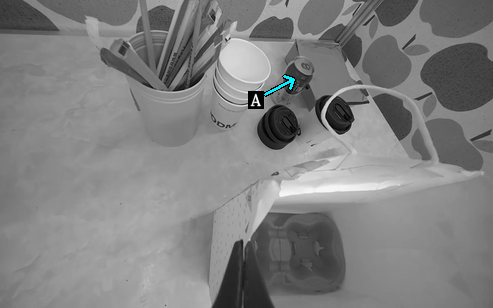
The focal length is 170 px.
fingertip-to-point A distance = 39.2 centimetres.
